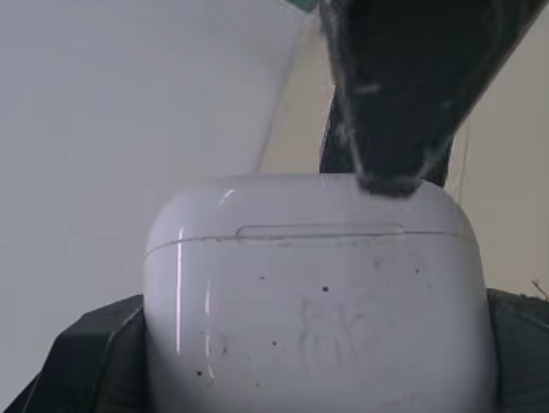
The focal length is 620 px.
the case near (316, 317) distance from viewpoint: 8 cm
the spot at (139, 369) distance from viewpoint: 9 cm
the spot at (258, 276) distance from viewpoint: 9 cm
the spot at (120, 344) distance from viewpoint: 8 cm
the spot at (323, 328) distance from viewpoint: 8 cm
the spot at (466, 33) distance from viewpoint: 7 cm
